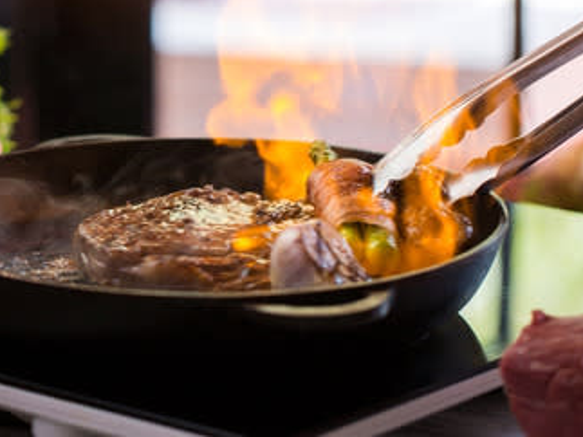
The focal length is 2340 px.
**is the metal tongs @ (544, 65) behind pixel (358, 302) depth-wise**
yes

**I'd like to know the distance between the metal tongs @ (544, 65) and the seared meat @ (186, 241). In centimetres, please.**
The distance is about 19.6 cm.

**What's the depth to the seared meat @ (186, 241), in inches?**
It's 41.7 in away.

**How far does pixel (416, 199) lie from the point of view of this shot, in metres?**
Around 1.106 m.

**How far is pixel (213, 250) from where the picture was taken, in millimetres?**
Depth: 1052 mm.

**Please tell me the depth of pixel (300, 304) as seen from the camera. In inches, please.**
37.7 in from the camera.

